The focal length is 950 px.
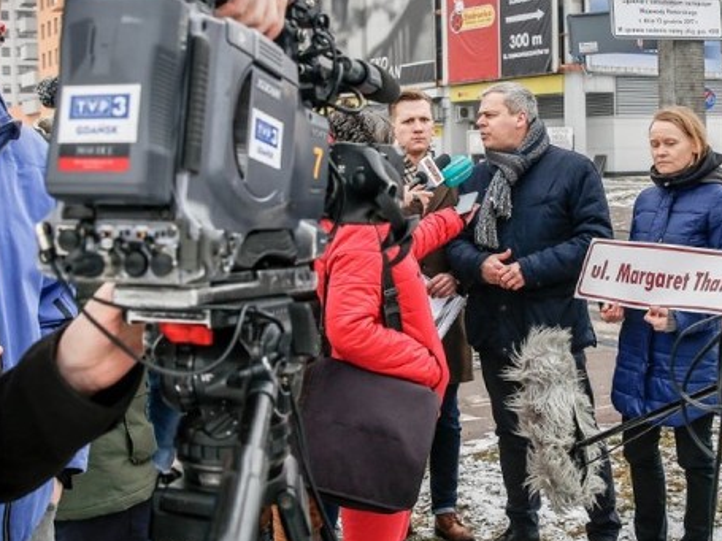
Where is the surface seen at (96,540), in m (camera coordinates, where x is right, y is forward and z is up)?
(-0.78, 2.92, -0.79)

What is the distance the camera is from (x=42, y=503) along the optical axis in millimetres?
2306

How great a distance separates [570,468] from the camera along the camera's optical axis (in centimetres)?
406

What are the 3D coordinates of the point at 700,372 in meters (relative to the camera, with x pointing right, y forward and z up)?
(1.51, 4.16, -0.45)

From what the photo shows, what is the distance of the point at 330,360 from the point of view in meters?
3.01

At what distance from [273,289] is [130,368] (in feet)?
1.25

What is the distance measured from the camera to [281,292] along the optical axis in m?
1.29

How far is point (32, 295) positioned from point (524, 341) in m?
2.56

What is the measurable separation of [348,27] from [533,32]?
1083 cm

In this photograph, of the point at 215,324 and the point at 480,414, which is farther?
the point at 480,414

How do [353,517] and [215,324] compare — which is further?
[353,517]

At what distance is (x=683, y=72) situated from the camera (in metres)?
6.23

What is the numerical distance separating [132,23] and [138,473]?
2116mm

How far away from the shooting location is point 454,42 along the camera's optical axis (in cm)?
3324

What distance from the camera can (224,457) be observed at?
1305 mm

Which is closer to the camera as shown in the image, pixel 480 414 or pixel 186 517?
pixel 186 517

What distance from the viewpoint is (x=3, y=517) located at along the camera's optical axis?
2151 millimetres

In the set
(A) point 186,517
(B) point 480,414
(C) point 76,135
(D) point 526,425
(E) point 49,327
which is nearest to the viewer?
(C) point 76,135

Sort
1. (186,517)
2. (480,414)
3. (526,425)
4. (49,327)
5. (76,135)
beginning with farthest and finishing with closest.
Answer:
1. (480,414)
2. (526,425)
3. (49,327)
4. (186,517)
5. (76,135)

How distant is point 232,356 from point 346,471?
168 centimetres

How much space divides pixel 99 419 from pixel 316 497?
372mm

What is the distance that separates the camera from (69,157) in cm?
111

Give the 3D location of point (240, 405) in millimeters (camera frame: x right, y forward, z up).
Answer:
(-158, 1278, -177)
